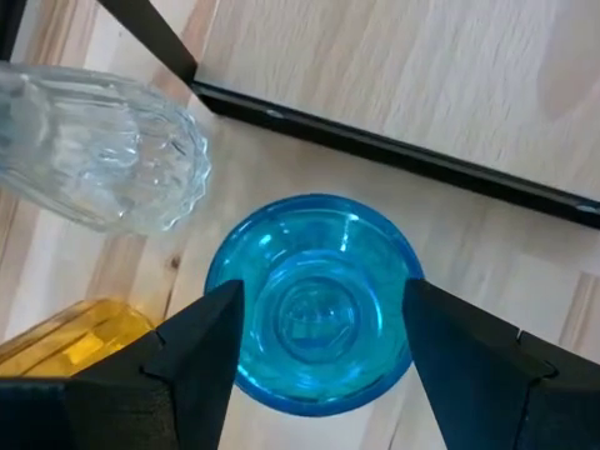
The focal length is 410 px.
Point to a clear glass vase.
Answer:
(78, 145)

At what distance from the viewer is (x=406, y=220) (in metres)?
0.200

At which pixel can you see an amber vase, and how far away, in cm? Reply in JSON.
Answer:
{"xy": [60, 339], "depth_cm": 15.3}

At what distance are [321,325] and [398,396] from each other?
10.5 centimetres

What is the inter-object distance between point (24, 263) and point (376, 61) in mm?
196

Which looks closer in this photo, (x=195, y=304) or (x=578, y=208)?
(x=195, y=304)

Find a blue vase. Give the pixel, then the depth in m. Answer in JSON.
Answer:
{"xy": [315, 300], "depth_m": 0.123}

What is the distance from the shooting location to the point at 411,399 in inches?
7.91

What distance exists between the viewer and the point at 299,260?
125 mm

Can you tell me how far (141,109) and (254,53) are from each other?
1.90 inches

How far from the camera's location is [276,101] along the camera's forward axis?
6.16 inches

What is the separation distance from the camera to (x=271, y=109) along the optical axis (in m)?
0.159

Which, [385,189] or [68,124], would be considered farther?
[385,189]

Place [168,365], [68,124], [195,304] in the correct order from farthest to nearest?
1. [68,124]
2. [195,304]
3. [168,365]

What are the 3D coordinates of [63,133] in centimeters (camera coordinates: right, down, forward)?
(-7.1, -2.7, 11.9)

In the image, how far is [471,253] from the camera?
20.0cm

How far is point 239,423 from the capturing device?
0.202 m

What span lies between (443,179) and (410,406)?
11.3cm

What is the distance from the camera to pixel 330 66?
15.6 centimetres

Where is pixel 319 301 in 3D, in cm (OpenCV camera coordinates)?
(0.6, 2.3, 12.3)
